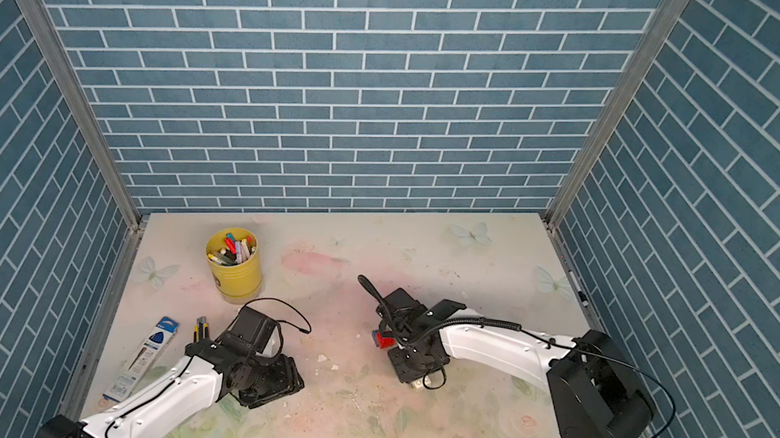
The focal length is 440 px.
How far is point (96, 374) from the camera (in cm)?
94.9
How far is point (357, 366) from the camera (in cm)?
95.7
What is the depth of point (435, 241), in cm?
119.5
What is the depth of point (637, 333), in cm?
95.5
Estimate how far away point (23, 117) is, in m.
0.824
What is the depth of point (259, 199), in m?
1.238
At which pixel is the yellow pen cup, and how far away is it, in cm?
(234, 255), 100.9 cm
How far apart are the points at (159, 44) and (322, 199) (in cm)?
53.5
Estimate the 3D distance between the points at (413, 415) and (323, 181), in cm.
62.5
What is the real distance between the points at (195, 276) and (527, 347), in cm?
80.5
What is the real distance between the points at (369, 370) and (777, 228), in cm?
70.8
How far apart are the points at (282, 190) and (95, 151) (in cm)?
46.4
